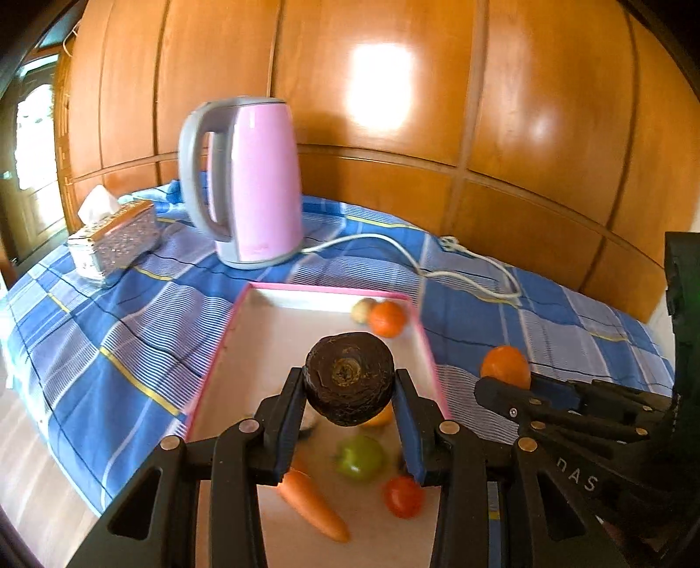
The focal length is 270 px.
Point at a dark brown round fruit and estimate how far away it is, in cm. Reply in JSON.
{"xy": [348, 369], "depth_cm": 11.1}
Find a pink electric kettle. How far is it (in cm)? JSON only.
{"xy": [251, 217], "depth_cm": 32.8}
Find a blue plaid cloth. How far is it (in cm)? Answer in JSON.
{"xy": [154, 322], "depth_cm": 27.1}
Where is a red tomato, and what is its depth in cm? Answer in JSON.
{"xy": [402, 493], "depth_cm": 14.0}
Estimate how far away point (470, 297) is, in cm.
36.2
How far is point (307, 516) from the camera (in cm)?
12.6
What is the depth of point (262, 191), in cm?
31.6
